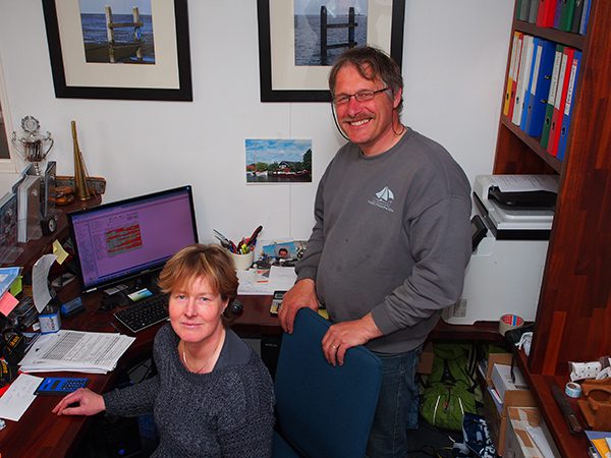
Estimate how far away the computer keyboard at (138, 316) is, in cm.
227.7
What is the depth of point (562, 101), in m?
1.896
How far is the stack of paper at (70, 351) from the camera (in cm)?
205.3
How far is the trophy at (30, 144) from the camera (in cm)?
265.2
